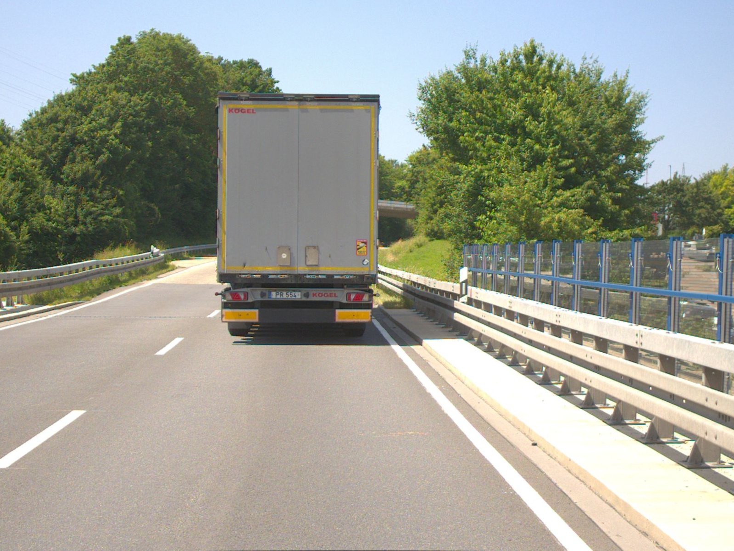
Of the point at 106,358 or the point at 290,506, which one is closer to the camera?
the point at 290,506

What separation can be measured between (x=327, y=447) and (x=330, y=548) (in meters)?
4.24

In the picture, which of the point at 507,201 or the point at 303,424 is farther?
the point at 507,201

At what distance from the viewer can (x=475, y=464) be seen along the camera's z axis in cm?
1124

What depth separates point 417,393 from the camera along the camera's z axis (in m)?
16.7

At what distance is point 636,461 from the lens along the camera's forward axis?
10747 millimetres

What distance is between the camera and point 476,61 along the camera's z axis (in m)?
57.3

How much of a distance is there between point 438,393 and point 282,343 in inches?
336

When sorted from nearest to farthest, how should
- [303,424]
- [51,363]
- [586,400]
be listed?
[303,424] → [586,400] → [51,363]

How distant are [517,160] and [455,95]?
593cm

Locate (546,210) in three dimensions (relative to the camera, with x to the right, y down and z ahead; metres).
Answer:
(5.84, -2.11, 51.41)

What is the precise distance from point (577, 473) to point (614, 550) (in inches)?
113

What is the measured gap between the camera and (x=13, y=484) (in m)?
10.1

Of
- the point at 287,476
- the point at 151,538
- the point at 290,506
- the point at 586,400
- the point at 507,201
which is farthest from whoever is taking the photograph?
the point at 507,201

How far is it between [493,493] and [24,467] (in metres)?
3.37

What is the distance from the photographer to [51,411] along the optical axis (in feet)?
47.9

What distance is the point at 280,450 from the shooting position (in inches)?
470

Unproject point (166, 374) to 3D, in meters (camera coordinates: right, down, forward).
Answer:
(-2.41, 1.19, 18.90)

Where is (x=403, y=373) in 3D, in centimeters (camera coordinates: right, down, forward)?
(44, 120, 1945)

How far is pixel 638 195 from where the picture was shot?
55535 mm

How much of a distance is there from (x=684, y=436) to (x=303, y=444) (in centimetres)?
292

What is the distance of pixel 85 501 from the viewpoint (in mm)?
9360

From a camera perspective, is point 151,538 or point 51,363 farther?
point 51,363
